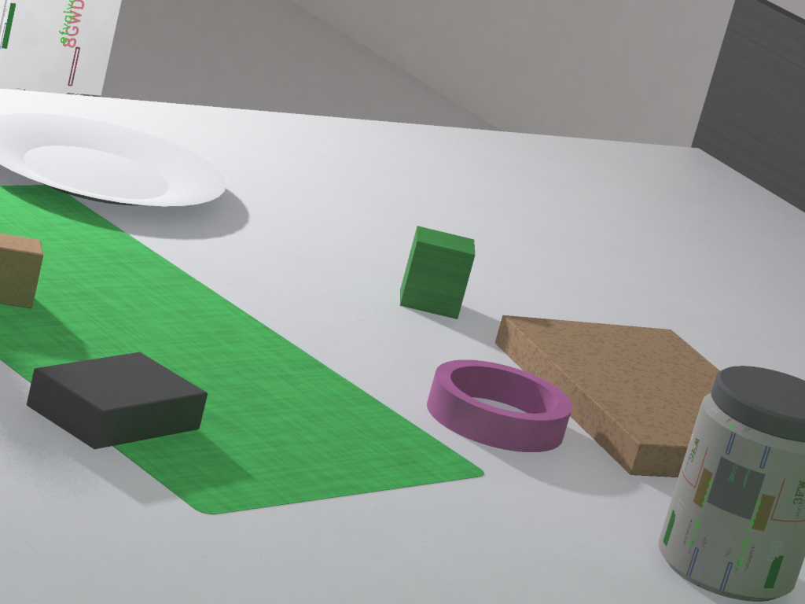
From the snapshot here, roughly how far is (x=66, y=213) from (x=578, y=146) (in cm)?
72.8

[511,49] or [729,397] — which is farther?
[511,49]

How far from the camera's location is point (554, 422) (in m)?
1.653

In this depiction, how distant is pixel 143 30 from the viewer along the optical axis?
5303mm

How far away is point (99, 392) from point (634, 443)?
0.380 m

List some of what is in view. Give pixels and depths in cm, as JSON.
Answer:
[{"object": "box", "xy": [619, 384], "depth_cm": 174.9}, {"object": "block", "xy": [437, 272], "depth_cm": 185.6}]

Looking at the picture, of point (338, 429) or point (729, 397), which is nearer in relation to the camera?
point (729, 397)

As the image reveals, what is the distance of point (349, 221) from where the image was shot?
2.032m

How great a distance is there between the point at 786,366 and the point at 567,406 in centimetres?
33.9

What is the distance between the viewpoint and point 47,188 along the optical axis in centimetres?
191.6

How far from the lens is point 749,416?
4.834ft

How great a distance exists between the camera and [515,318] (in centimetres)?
182.8

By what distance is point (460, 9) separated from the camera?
17.660ft

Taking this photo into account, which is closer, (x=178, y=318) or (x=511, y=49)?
(x=178, y=318)

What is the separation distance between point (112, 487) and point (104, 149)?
64.5 centimetres

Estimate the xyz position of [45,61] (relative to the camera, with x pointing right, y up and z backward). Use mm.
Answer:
(-414, 279, -2844)

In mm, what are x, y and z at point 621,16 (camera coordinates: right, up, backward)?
(443, 578, -4952)

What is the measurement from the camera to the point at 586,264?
6.835 ft
